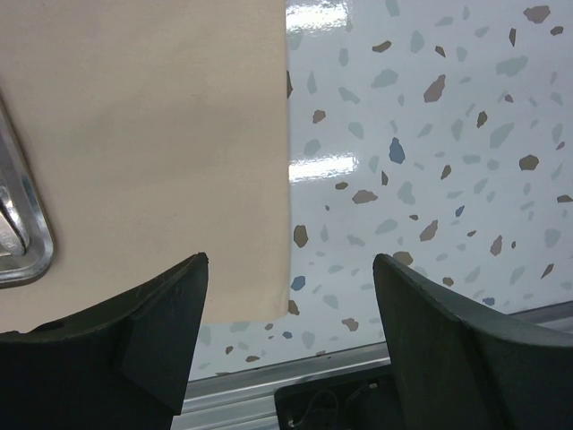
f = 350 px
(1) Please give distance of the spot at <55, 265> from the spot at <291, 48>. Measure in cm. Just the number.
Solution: 23.9
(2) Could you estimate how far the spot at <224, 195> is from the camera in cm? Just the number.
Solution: 26.9
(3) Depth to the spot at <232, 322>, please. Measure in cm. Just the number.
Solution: 31.6
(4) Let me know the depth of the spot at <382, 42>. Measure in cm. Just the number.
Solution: 24.7
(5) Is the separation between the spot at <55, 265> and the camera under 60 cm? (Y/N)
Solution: Y
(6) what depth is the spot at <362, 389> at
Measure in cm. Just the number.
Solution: 35.3
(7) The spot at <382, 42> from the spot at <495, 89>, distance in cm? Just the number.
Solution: 10.1
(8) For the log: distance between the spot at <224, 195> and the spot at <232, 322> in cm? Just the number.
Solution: 12.0
